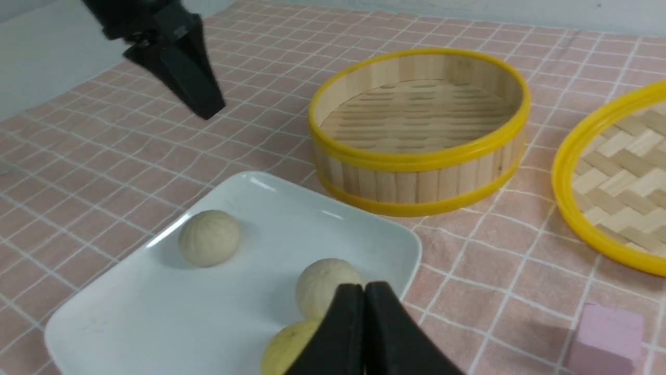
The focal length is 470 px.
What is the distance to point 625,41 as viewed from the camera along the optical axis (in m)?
0.637

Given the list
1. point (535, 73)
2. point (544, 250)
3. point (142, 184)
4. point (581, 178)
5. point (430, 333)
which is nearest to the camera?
point (430, 333)

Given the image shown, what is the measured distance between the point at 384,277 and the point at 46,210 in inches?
15.76

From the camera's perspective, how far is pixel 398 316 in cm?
9.5

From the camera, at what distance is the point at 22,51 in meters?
0.801

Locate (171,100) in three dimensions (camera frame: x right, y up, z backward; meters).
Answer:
(-0.254, 0.142, -0.700)

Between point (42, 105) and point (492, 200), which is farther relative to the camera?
point (42, 105)

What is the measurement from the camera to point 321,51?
753 mm

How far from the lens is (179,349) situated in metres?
0.359

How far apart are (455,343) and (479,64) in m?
0.328

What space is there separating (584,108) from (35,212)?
2.057ft

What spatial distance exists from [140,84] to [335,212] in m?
0.496

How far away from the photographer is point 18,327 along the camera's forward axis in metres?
0.405

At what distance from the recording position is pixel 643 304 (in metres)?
0.334

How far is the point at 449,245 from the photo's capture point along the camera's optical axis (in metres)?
0.402

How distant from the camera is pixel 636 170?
421mm

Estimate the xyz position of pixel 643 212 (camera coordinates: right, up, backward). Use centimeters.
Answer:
(24.7, -1.3, -39.0)

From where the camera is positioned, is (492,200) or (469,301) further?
(492,200)

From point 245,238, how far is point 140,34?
0.647 feet

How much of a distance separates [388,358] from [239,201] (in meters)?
0.406

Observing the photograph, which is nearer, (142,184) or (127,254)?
(127,254)

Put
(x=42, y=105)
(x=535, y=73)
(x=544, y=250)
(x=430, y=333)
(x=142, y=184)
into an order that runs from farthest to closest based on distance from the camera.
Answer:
(x=42, y=105)
(x=535, y=73)
(x=142, y=184)
(x=544, y=250)
(x=430, y=333)

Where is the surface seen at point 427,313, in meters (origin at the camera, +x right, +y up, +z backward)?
(0.064, -0.089, -0.357)
